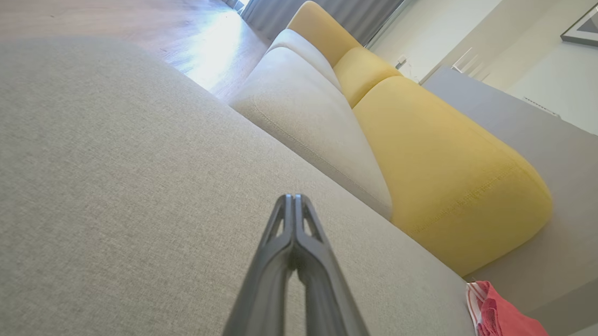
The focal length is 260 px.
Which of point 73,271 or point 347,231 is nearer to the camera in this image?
point 73,271

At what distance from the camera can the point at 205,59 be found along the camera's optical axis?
1.568m

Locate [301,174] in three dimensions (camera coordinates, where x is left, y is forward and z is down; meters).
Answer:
(-0.004, 0.429, 0.010)

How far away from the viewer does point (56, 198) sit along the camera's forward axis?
17.0 cm

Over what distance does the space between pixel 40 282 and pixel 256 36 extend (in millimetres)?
3336

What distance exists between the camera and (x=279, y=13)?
336.0cm

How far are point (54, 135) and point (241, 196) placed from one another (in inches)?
6.67

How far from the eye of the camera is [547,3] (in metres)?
1.605

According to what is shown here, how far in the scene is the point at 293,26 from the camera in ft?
9.007

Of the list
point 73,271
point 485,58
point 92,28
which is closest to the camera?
point 73,271

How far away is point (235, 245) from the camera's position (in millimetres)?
237

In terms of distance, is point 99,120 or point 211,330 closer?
point 211,330

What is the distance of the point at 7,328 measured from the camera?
0.383 ft

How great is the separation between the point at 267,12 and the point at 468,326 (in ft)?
12.233

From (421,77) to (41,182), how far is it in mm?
2096

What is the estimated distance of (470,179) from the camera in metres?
0.717

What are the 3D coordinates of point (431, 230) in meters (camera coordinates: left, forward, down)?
(-0.381, 0.757, 0.182)

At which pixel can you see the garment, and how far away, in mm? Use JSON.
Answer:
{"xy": [510, 331], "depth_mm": 405}
